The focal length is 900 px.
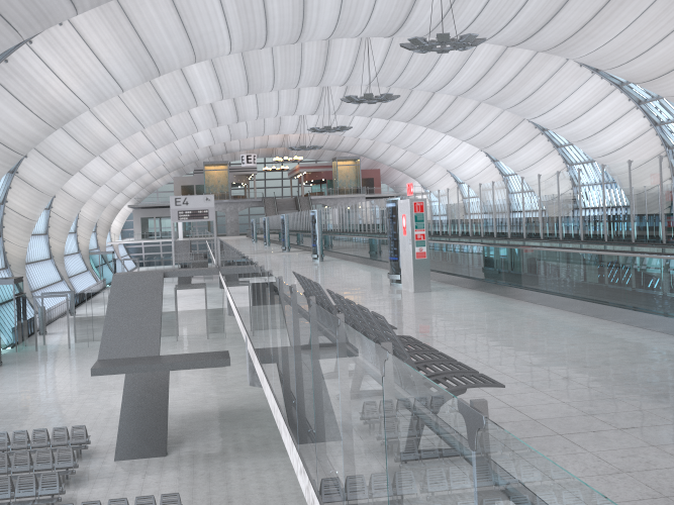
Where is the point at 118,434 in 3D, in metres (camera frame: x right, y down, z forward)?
(-6.41, 5.35, 26.76)

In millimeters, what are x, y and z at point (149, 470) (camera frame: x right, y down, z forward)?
(-5024, 5818, 24396)

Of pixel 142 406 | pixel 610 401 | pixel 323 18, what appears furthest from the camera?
pixel 323 18

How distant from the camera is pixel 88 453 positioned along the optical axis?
26.5m

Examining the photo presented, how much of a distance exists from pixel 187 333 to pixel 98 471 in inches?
1195

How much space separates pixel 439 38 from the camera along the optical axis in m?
39.3

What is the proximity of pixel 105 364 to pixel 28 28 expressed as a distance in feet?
40.0

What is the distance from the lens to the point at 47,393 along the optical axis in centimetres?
3684

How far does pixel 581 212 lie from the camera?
1606 centimetres

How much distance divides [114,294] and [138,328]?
2.64 m

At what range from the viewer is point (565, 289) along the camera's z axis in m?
13.2

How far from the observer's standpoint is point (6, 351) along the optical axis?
50114mm

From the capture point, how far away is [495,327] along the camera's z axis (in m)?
11.5

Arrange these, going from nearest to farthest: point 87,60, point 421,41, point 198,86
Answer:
1. point 421,41
2. point 87,60
3. point 198,86

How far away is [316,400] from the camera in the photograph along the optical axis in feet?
15.4

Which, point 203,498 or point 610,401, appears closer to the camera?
point 610,401

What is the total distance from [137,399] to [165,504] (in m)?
9.71

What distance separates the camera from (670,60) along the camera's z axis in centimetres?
4920

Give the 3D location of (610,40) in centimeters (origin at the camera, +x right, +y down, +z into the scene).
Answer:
(1520, -1174, 4893)

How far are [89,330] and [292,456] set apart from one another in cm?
4638

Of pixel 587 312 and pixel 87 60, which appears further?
pixel 87 60

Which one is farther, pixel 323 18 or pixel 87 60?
pixel 323 18

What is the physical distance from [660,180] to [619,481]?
9258 millimetres
